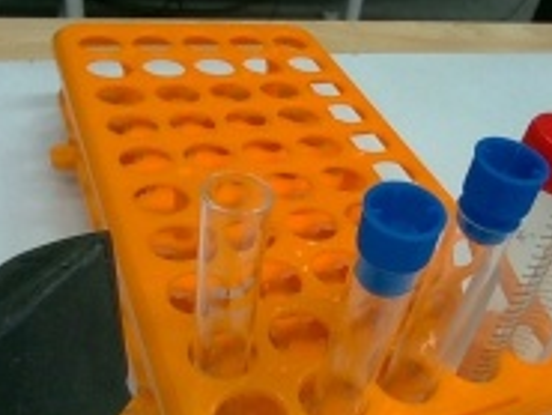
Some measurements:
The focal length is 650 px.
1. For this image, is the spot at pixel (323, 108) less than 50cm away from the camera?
yes
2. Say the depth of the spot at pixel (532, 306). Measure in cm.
17.1
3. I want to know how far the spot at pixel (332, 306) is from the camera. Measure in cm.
19.3
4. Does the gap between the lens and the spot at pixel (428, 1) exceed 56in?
yes
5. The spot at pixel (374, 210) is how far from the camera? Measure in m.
0.123
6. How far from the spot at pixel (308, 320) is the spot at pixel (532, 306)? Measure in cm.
6.4
